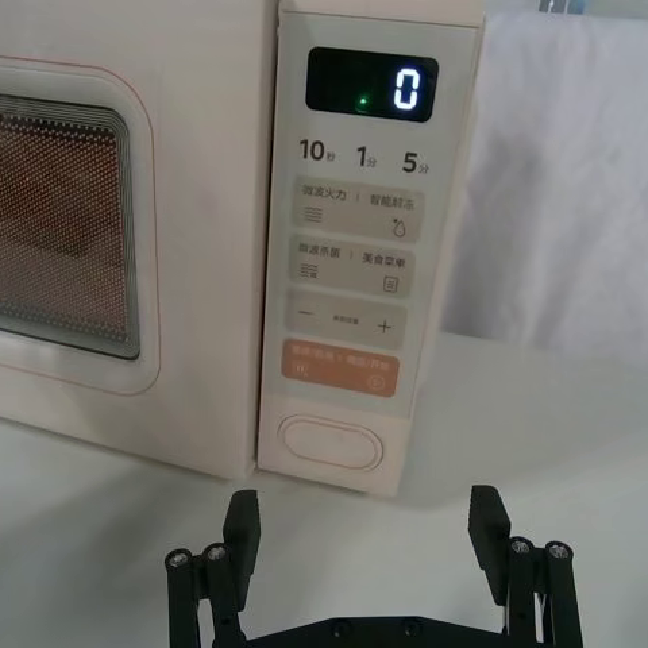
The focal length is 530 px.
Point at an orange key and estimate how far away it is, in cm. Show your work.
Position in the image: (340, 366)
Edge pixels: (282, 356), (398, 378)
Size in pixels = √((398 − 282)² + (378 − 356)²) = 118 px
Physical size ≈ 5.9 cm
Depth = focal length × physical size ÷ size in pixels = 530 × 5.9 ÷ 118 = 26.5 cm
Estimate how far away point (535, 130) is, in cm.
53.7
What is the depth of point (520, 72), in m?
0.52
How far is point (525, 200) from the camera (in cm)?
56.4
